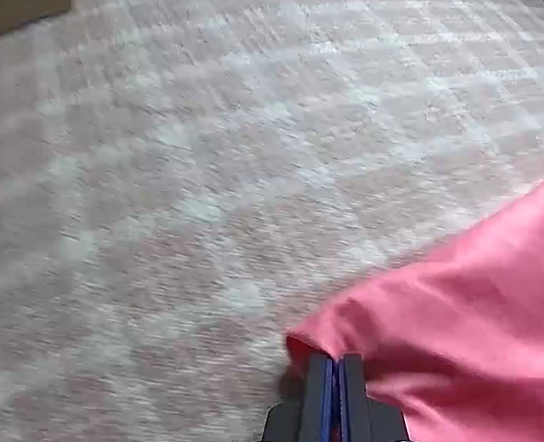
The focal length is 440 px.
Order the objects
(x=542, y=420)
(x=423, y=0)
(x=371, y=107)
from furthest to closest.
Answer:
(x=423, y=0) → (x=371, y=107) → (x=542, y=420)

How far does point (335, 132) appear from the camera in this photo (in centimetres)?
15.0

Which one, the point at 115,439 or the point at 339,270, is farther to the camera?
the point at 339,270

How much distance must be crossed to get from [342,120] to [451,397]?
100 millimetres

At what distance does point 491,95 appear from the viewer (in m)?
0.17

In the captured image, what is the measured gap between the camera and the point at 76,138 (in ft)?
0.46

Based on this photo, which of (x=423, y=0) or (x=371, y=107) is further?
(x=423, y=0)

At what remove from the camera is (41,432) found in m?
0.09

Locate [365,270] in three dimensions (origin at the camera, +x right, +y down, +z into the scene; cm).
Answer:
(2.7, 1.4, 12.5)

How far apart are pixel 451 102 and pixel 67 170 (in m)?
0.15

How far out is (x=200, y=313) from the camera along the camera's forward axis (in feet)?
0.37

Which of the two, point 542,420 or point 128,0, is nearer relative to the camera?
point 542,420

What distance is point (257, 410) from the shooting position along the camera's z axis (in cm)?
10.2

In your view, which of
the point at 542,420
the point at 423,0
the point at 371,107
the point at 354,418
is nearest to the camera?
the point at 354,418

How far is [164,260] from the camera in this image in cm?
12.1

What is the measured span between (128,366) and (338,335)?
5.6 cm

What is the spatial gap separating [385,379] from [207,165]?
8.4cm

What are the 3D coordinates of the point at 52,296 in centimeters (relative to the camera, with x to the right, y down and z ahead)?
(-6.3, 2.0, 11.2)

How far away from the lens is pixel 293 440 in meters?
0.08

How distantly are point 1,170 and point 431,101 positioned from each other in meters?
0.17

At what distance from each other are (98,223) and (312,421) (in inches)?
3.33

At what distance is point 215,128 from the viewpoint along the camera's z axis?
14.7cm

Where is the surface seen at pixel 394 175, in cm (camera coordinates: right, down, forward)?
(4.1, -1.6, 14.3)
